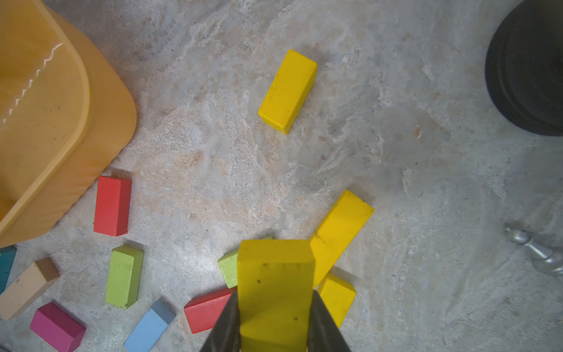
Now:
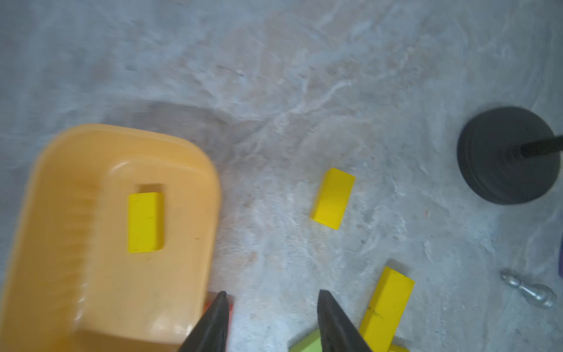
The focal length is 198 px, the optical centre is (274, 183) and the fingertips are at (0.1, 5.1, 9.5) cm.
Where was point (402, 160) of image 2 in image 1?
[399, 57]
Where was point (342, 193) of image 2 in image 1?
[296, 83]
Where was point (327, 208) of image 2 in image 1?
[274, 100]
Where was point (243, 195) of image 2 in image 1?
[195, 87]
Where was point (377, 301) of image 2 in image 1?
[322, 224]
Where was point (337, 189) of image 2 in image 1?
[291, 77]
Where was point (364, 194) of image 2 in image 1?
[336, 99]
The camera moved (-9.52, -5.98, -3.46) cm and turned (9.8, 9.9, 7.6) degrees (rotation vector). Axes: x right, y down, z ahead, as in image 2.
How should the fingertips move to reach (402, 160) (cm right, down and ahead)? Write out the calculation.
Match in image 1: (399, 57)
Lens distortion: small
Without the rotation = (399, 57) rotated by (-9.8, -9.9, -7.6) degrees = (335, 97)
Disparity in x = 335 - 402 = -67 px
Pixels from centre = 335 - 274 = 61 px
Depth = (focal length · move right - pixels from centre · move ahead) / disparity = (198 · (-9.52) - 61 · (-3.46)) / (-67) = (-1884.96 - (-211.06)) / (-67) = -1673.9 / (-67) = 25.0 cm
Right of the camera ≈ 16.3 cm
Down from the camera ≈ -2.7 cm
Offset = (right, down, depth) - fingertips = (16.3, -2.7, 25.0) - (0.1, 5.1, 9.5) = (16.2, -7.8, 15.5) cm
Would closing now pinch that exact spot? no
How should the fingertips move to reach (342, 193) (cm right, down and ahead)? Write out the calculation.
Match in image 1: (296, 83)
Lens distortion: small
Without the rotation = (296, 83) rotated by (-9.8, -9.9, -7.6) degrees = (251, 123)
Disparity in x = 251 - 342 = -91 px
Pixels from centre = 251 - 274 = -23 px
Depth = (focal length · move right - pixels from centre · move ahead) / disparity = (198 · (-9.52) - (-23) · (-3.46)) / (-91) = (-1884.96 - 79.58) / (-91) = -1964.54 / (-91) = 21.6 cm
Right of the camera = (x - centre x) · depth / focal length = (342 - 274) · 21.6 / 198 = 7.4 cm
Down from the camera = (y - centre y) · depth / focal length = (193 - 183) · 21.6 / 198 = 1.1 cm
Offset = (right, down, depth) - fingertips = (7.4, 1.1, 21.6) - (0.1, 5.1, 9.5) = (7.3, -4.0, 12.1) cm
Would closing now pinch that exact spot? no
